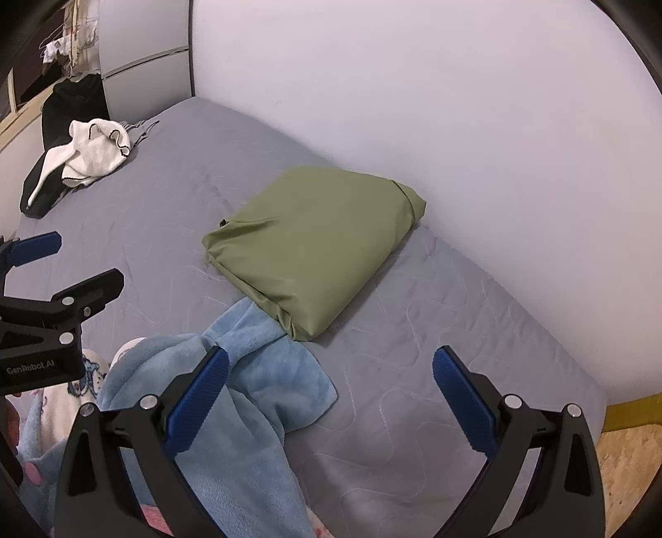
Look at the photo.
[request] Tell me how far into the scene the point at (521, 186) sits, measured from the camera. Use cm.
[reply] I'd say 34.1 centimetres.
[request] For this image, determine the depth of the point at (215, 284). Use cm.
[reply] The camera is 38.7 centimetres from the point at (215, 284).
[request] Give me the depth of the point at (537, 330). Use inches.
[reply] I'd say 15.7 inches.
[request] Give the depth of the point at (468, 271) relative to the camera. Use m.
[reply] The depth is 0.462 metres.
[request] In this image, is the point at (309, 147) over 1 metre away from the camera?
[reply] no
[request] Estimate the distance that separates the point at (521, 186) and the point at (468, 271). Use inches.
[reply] Around 8.1 inches, point to point.
